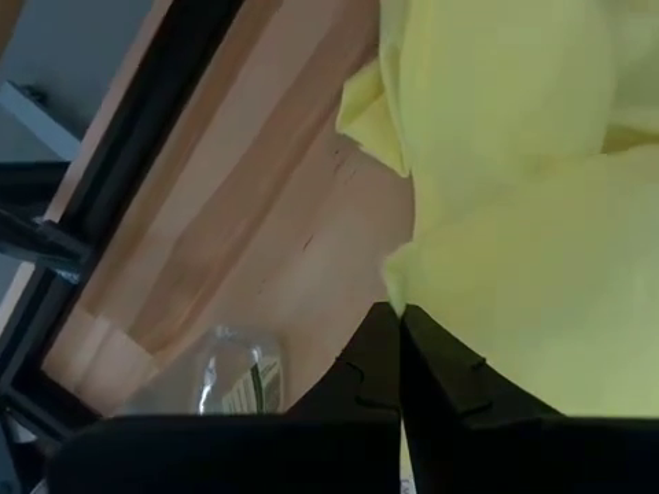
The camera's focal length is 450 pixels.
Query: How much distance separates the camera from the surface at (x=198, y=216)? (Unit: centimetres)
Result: The surface at (x=198, y=216) sits about 25.1 cm away.
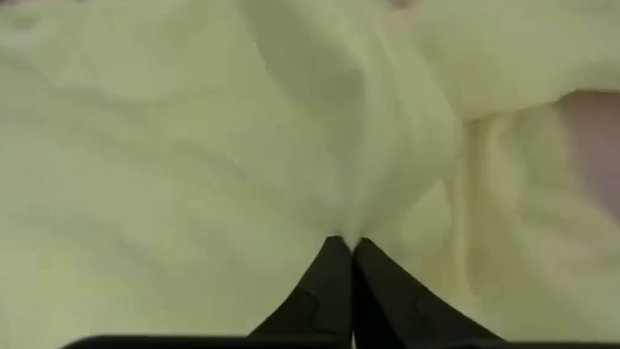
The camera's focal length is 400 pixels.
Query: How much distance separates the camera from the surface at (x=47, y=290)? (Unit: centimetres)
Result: The surface at (x=47, y=290) sits about 20.4 cm away.
